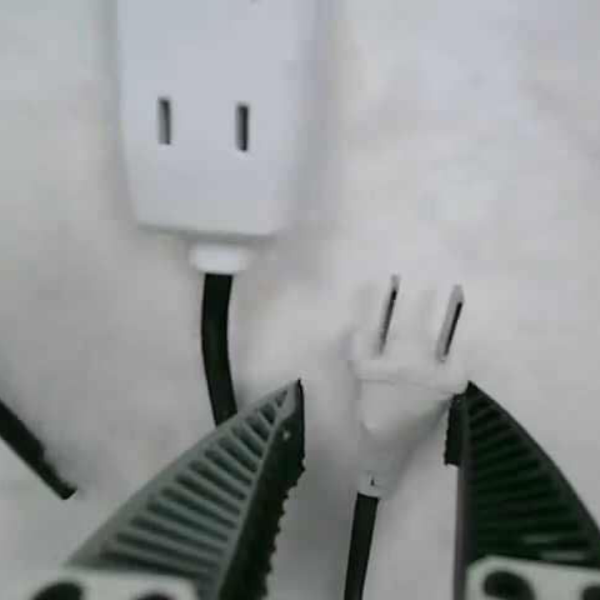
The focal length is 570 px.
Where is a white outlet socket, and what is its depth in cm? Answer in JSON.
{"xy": [214, 113], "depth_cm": 10.5}
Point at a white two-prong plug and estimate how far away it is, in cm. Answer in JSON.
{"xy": [406, 363], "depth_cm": 12.5}
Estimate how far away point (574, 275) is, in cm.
11.8
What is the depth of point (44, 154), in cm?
11.3
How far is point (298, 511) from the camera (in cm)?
14.9
